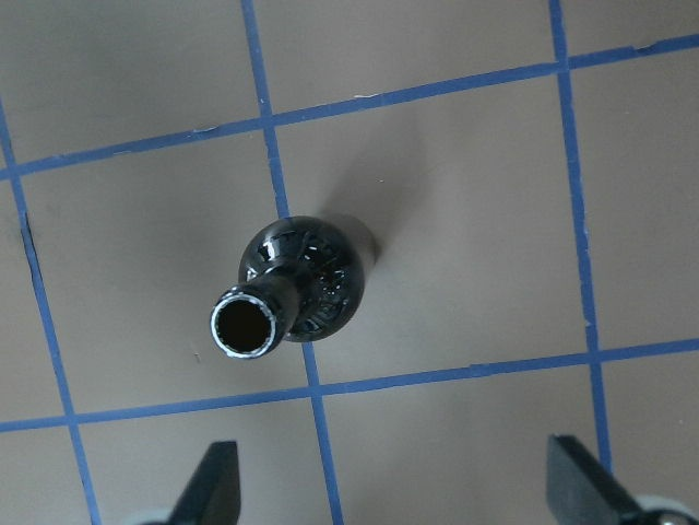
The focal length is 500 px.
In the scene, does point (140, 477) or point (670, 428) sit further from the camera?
point (140, 477)

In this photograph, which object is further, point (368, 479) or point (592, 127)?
point (368, 479)

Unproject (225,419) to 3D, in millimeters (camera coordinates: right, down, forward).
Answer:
(-120, 147, 465)

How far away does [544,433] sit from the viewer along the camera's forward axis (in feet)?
1.425

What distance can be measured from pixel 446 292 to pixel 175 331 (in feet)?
0.805

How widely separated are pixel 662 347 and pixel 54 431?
557 millimetres

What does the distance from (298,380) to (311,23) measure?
30.3cm

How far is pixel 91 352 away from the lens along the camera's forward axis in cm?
47.0

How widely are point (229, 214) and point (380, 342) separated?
0.564 ft

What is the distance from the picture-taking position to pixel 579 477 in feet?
0.406

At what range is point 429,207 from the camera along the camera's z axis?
0.420 metres

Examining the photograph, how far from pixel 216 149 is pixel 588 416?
1.278ft

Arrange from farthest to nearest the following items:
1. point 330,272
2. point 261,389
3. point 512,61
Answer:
point 261,389, point 512,61, point 330,272

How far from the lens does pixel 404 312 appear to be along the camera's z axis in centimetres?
43.4

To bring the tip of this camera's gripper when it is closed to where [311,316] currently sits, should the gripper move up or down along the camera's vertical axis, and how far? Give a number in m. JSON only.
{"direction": "up", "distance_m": 0.031}

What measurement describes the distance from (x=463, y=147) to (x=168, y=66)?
25.7 centimetres

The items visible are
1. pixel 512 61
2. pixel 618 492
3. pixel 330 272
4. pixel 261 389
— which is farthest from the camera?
pixel 261 389

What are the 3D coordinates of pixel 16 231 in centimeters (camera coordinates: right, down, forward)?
(-31.2, -2.6, 46.2)

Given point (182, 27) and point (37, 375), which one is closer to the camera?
point (182, 27)

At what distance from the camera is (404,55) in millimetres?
406

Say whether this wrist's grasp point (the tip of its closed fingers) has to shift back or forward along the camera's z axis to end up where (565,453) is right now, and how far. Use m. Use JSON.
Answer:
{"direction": "back", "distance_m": 0.027}

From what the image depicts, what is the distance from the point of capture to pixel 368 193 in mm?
424

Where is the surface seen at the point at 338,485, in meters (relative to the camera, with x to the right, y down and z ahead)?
(-0.016, 0.206, 0.461)

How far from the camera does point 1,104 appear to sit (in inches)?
17.61

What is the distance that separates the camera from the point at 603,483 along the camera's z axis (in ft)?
0.381

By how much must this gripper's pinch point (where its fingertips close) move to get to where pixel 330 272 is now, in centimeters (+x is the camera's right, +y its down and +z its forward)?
(-2.4, -5.3, 11.0)

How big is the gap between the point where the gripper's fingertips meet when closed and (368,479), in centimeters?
32.9
